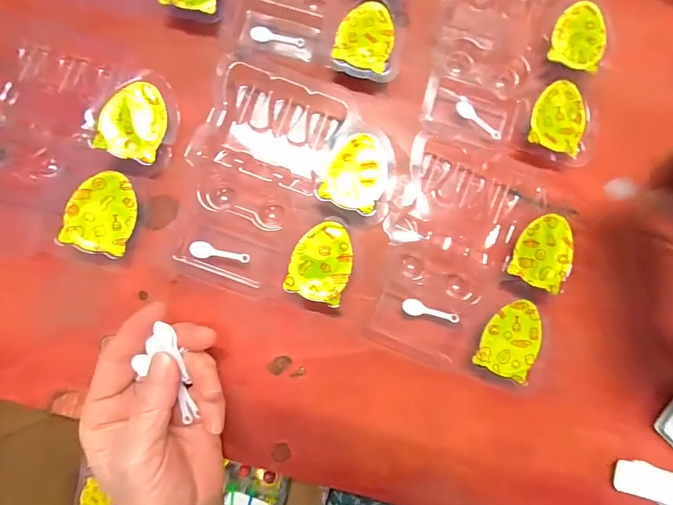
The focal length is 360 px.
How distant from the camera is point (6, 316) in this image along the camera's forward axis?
24.3cm

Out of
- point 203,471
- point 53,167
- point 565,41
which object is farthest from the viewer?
point 565,41

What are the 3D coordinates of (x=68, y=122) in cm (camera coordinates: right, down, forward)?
(-18.1, -8.8, 24.4)

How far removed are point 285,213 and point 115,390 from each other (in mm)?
146

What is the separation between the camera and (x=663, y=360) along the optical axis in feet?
0.87

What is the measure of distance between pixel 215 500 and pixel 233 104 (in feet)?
0.85

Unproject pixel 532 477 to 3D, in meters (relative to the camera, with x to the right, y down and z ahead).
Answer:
(0.136, 0.156, 0.251)

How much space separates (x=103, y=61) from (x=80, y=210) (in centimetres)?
11.2

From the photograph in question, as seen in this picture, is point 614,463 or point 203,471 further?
point 614,463

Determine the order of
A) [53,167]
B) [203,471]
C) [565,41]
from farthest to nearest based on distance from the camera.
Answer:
[565,41] → [53,167] → [203,471]

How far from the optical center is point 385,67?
25.9 cm

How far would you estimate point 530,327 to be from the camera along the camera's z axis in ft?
0.80

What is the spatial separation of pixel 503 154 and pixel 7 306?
0.36m

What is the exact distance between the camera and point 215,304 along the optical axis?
0.25m

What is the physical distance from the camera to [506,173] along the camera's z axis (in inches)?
10.46

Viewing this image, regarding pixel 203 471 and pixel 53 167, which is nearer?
pixel 203 471

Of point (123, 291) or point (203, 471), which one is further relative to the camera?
point (123, 291)

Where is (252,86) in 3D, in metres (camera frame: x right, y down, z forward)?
(-0.061, -0.120, 0.262)

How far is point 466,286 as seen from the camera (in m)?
0.26

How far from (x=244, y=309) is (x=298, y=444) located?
0.10m

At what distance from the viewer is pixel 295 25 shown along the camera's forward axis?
263 mm

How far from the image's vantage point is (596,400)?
10.13 inches

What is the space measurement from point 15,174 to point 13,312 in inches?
3.64
